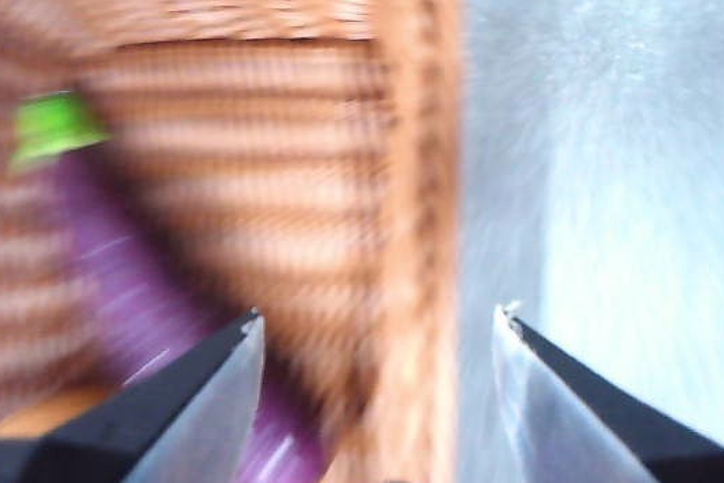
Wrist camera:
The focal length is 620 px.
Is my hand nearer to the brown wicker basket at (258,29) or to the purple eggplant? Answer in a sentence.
That's the purple eggplant.
